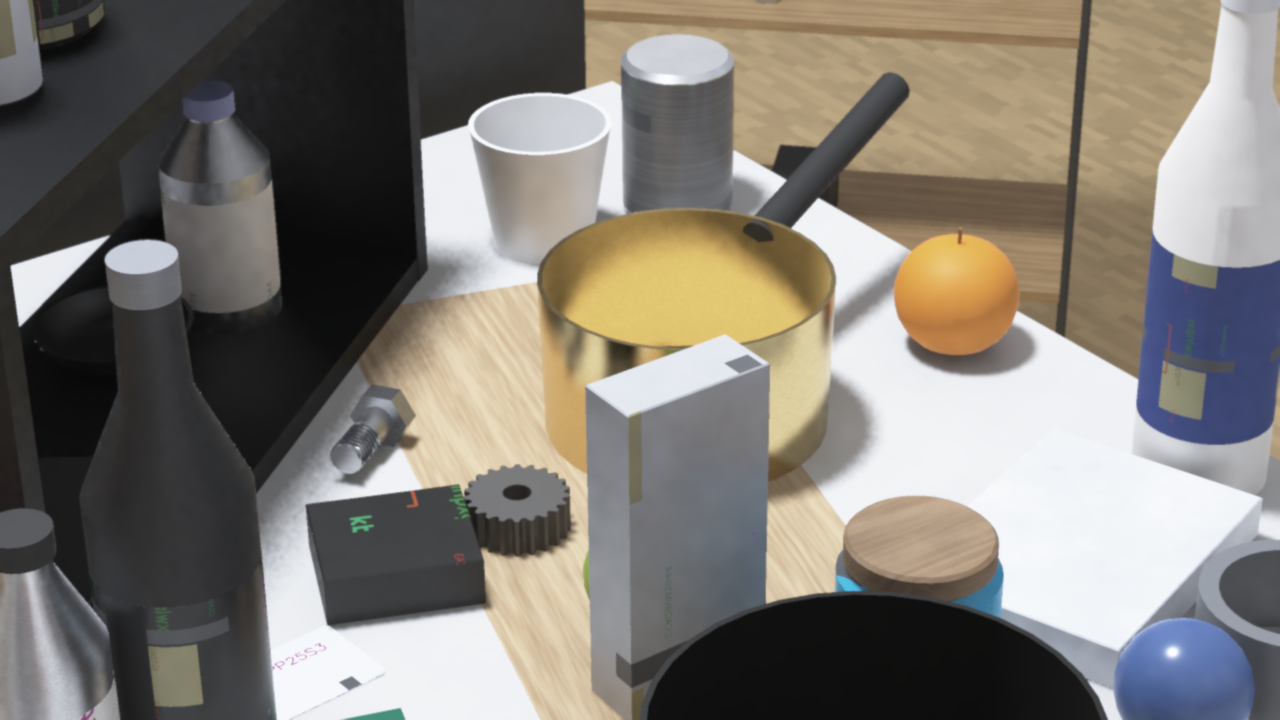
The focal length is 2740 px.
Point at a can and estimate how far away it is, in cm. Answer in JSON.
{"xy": [677, 124], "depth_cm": 176.9}
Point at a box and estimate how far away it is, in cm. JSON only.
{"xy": [395, 554], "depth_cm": 143.2}
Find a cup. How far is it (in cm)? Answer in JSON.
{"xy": [539, 181], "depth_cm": 172.8}
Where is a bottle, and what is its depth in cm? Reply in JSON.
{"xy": [173, 520], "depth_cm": 116.5}
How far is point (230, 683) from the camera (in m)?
1.214
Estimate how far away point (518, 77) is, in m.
2.028
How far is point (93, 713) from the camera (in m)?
1.173
